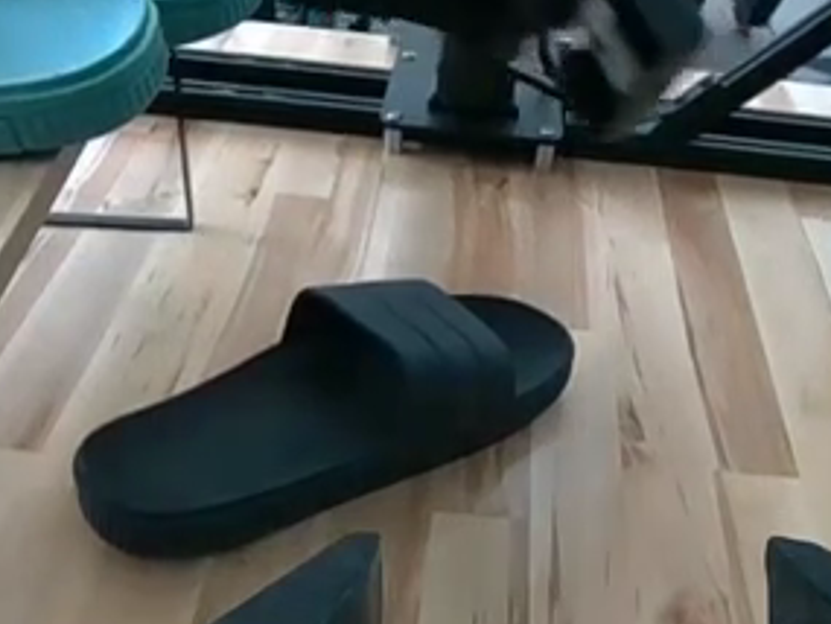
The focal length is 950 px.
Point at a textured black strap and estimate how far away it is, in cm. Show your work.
Position in the image: (400, 336)
Edge pixels: (323, 285), (499, 415)
Size in pixels = √((499 − 323)² + (415 − 285)²) = 219 px
Actual size ≈ 10.1 cm
Depth = focal length × actual size / size in pixels = 950 × 10.1 / 219 = 43.8 cm
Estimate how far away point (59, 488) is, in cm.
42.0
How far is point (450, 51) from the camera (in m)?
0.669
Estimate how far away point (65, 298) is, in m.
0.519
